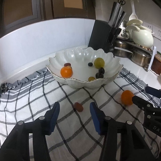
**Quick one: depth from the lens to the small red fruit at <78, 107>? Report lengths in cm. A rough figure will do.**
18cm.

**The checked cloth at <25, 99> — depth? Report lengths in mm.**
209mm.

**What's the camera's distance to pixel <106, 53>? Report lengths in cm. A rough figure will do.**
33cm.

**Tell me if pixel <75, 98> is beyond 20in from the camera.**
No.

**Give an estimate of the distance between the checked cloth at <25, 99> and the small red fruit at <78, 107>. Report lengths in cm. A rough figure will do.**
19cm.

